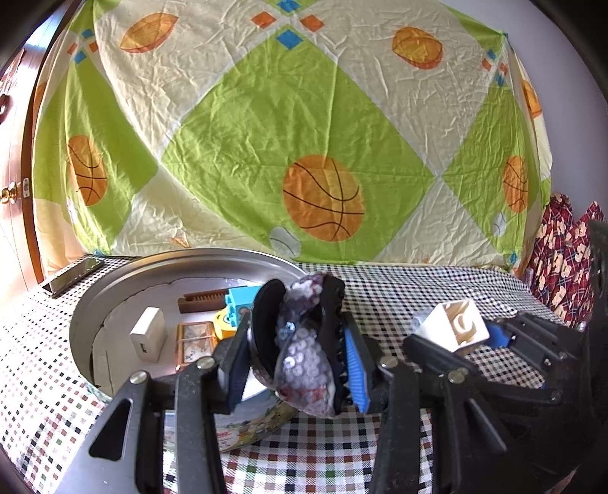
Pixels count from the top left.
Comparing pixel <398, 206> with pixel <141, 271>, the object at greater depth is pixel <398, 206>.
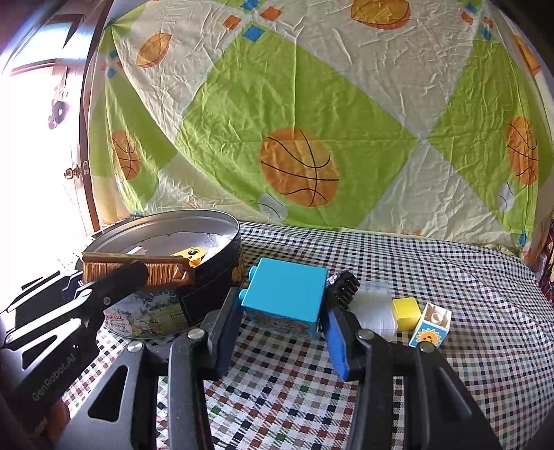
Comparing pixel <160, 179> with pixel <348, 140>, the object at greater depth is pixel <160, 179>.
